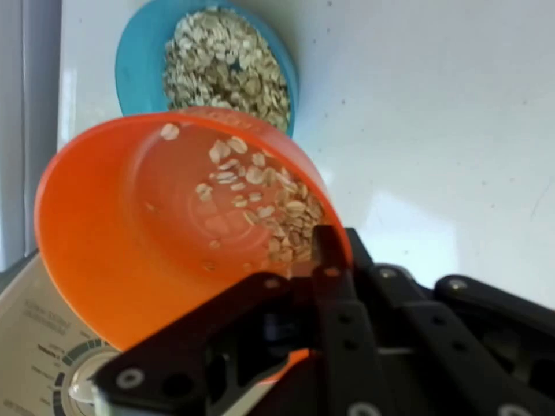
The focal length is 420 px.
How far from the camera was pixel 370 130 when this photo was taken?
0.892 ft

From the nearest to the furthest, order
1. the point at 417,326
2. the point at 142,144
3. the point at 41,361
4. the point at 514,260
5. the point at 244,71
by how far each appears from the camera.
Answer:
the point at 417,326 < the point at 142,144 < the point at 244,71 < the point at 514,260 < the point at 41,361

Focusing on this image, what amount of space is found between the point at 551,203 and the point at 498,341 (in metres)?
0.18

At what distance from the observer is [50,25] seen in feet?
1.19

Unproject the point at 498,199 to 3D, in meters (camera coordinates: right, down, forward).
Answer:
(0.136, -0.006, 0.270)

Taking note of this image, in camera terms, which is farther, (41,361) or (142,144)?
(41,361)

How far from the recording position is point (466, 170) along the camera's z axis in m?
0.27

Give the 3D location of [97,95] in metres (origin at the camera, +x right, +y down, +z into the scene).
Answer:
(-0.140, -0.088, 0.326)

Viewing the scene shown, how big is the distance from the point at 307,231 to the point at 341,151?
0.402 ft

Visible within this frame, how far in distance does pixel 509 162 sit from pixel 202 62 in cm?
19.5

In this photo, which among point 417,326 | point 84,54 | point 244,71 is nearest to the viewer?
point 417,326

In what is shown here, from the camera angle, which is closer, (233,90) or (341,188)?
(233,90)

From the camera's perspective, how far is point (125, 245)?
0.594 ft

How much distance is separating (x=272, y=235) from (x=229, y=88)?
12.9 centimetres

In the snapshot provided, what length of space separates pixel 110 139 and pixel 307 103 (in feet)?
0.52

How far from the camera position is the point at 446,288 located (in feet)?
0.40

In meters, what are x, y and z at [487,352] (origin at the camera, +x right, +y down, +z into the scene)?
(0.043, 0.030, 0.089)

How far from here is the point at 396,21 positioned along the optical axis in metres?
0.24

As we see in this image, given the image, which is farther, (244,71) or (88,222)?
(244,71)

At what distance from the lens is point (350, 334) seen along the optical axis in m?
0.09

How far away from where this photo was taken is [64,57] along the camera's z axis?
317mm

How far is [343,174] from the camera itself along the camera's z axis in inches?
11.55

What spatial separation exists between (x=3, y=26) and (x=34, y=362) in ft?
0.94
